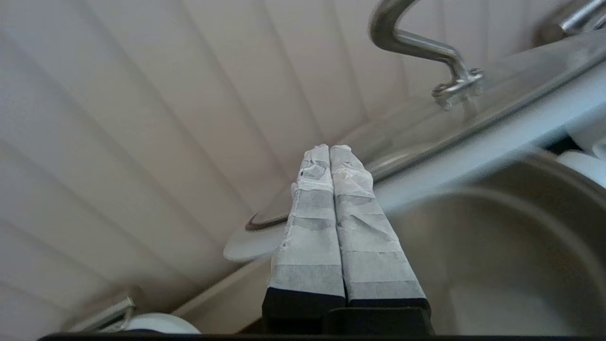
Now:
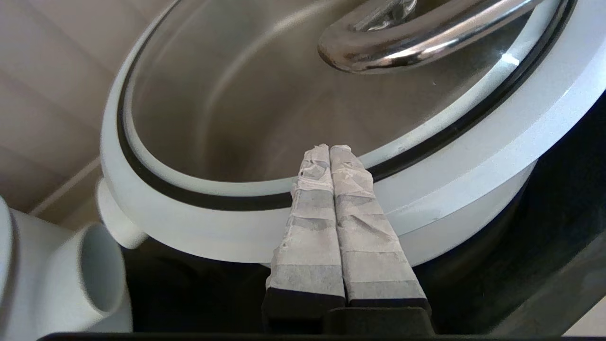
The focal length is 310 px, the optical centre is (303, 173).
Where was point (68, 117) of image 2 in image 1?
[219, 245]
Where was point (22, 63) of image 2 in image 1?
[206, 212]
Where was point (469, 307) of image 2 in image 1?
out of view
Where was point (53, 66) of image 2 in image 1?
[223, 213]
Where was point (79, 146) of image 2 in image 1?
[218, 264]
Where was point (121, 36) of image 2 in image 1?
[272, 192]
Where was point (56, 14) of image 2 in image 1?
[237, 182]
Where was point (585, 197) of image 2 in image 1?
out of view
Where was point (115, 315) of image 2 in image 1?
out of view
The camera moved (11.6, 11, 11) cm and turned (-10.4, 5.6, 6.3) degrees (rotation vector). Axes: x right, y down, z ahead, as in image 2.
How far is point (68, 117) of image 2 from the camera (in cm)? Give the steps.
Match in image 1: (219, 245)
Lens distortion: small
With the camera's turn undone = (219, 245) rotated by (10.4, -5.6, -6.3) degrees = (194, 199)
Shift in x = 194 − 68 = 126 px
Pixels from centre = 194 − 303 = -109 px
Depth = (focal length × move right − pixels from centre × move ahead) ÷ shift = (310 × 11.6 − (-109) × 11) ÷ 126 = (3596 − (-1199)) ÷ 126 = 4795 ÷ 126 = 38.1 cm
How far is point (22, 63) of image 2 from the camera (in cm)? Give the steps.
Match in image 1: (206, 212)
Lens distortion: small
With the camera's turn undone = (206, 212) rotated by (10.4, -5.6, -6.3) degrees = (175, 168)
Shift in x = 175 − 22 = 153 px
Pixels from centre = 175 − 303 = -128 px
Depth = (focal length × move right − pixels from centre × move ahead) ÷ shift = (310 × 11.6 − (-128) × 11) ÷ 153 = (3596 − (-1408)) ÷ 153 = 5004 ÷ 153 = 32.7 cm
